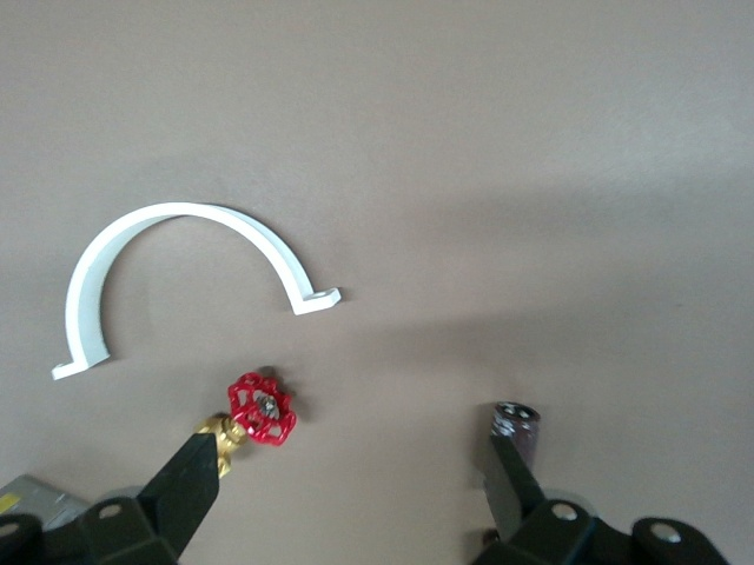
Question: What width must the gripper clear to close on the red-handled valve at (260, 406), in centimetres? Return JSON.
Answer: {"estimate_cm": 4.8}

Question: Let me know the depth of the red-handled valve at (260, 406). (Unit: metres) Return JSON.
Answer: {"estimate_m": 0.291}

